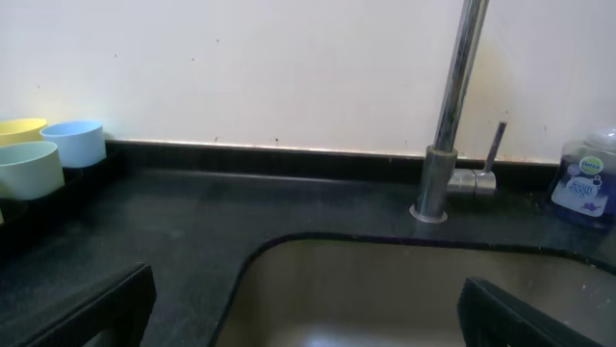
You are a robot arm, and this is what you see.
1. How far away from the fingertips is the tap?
0.348 m
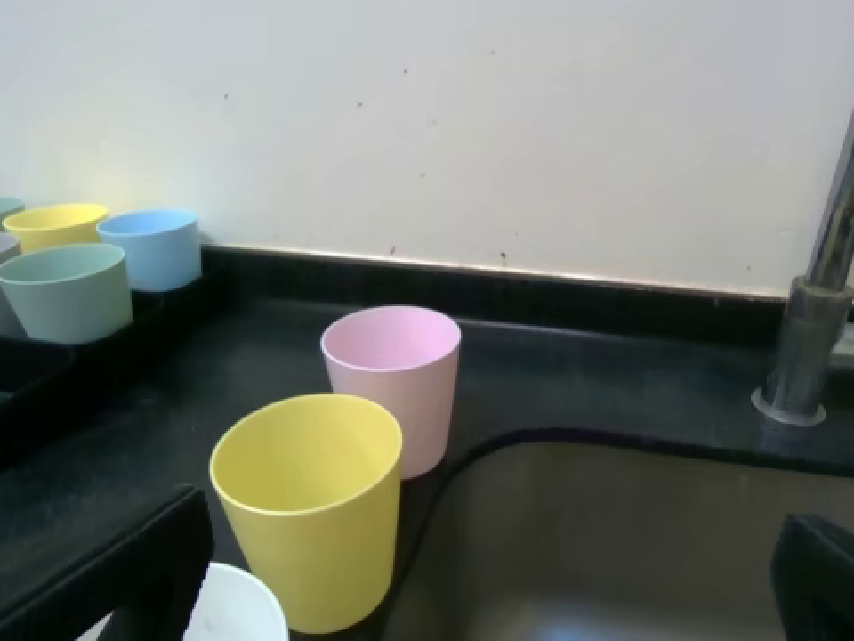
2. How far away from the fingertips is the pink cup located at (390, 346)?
0.272 m
